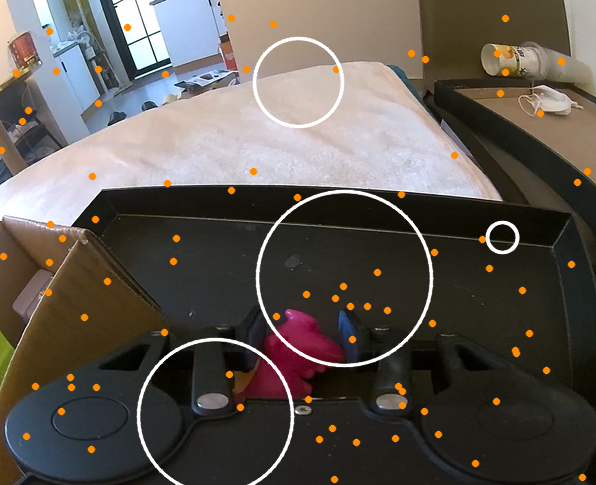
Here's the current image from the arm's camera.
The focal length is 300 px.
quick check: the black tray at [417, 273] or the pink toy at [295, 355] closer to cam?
pink toy
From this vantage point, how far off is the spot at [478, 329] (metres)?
0.131
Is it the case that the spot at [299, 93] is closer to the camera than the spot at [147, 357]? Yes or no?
No
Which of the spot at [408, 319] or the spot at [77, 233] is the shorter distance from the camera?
spot at [77, 233]
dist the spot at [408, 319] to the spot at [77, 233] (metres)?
0.159
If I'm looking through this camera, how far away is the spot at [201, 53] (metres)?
1.955
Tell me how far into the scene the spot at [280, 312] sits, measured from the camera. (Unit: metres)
0.162
